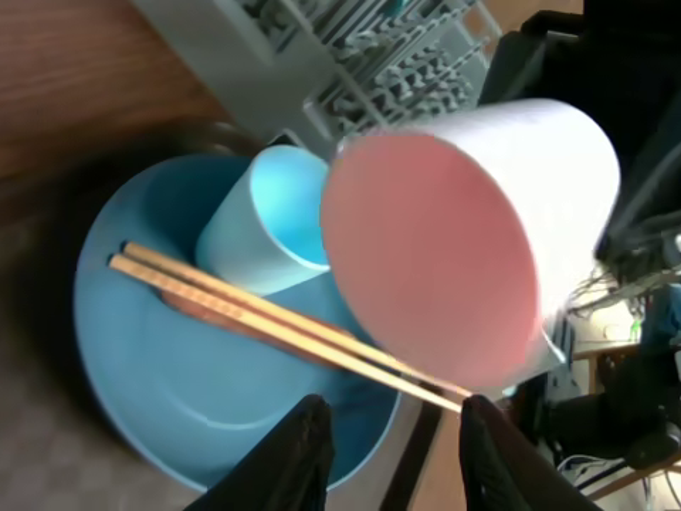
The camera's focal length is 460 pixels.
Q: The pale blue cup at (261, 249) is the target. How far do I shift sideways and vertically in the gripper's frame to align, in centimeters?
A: It's 6.7 centimeters to the left and 2.9 centimeters down.
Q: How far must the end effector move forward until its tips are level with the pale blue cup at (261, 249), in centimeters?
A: The pale blue cup at (261, 249): 14.4 centimeters.
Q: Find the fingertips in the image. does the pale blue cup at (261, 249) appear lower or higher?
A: In the image, the pale blue cup at (261, 249) appears higher than the fingertips.
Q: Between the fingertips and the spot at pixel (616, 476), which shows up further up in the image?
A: In the image, the fingertips appear further up.
